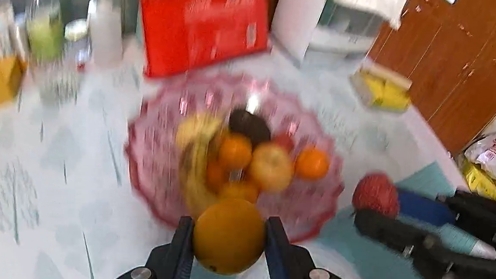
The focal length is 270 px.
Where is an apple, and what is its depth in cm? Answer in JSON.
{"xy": [270, 167], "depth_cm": 31.8}
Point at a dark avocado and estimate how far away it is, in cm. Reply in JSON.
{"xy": [248, 126], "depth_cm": 33.7}
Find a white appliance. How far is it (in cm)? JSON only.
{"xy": [331, 7], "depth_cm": 44.5}
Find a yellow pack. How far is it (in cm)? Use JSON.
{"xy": [385, 89], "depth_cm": 51.1}
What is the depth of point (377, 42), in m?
1.822
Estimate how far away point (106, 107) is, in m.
0.402
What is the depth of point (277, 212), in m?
0.322
